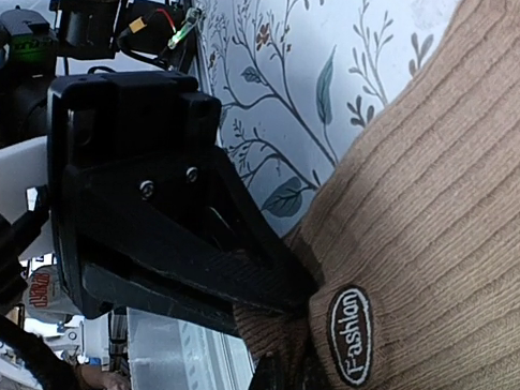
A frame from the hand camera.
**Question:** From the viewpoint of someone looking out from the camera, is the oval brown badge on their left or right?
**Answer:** Right

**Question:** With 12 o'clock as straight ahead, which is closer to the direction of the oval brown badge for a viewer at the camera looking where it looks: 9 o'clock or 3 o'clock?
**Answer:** 3 o'clock

